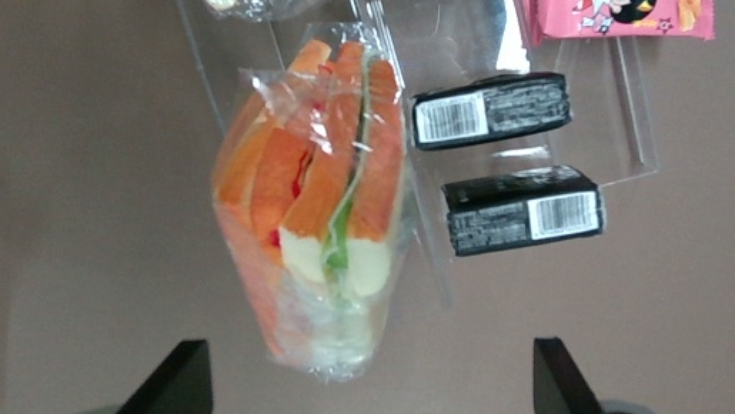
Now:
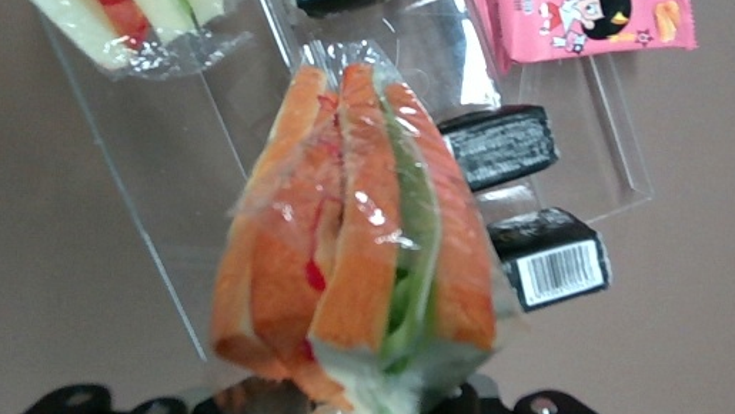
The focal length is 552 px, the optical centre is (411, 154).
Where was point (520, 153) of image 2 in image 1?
[540, 112]
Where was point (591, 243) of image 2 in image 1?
[591, 193]
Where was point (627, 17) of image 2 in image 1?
[652, 6]
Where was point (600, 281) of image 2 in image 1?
[595, 227]
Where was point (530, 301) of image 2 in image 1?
[535, 236]
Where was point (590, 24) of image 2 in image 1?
[617, 9]
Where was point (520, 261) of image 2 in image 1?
[530, 202]
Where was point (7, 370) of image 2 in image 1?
[85, 260]
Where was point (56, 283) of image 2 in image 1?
[130, 191]
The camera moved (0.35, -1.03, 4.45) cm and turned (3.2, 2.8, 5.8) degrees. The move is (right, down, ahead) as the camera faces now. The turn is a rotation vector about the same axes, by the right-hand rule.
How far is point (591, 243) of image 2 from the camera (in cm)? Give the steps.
Same point in image 1: (591, 193)
Lens distortion: small
Without the rotation = (591, 193) rotated by (-3.2, -2.8, -5.8) degrees = (567, 206)
Shift in y = 206 - 243 = -37 px
Pixels from centre = 206 - 154 = 52 px
Depth = (focal length * move down - pixels from centre * move ahead) / shift = (552 * (-1.03) - 52 * 4.45) / (-37) = (-568.56 - 231.4) / (-37) = -799.96 / (-37) = 21.6 cm
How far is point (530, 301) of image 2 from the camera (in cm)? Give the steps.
Same point in image 1: (535, 236)
Lens distortion: small
Without the rotation = (535, 236) rotated by (-3.2, -2.8, -5.8) degrees = (517, 255)
Shift in y = 255 - 301 = -46 px
Pixels from centre = 255 - 154 = 101 px
Depth = (focal length * move down - pixels from centre * move ahead) / shift = (552 * (-1.03) - 101 * 4.45) / (-46) = (-568.56 - 449.45) / (-46) = -1018.01 / (-46) = 22.1 cm
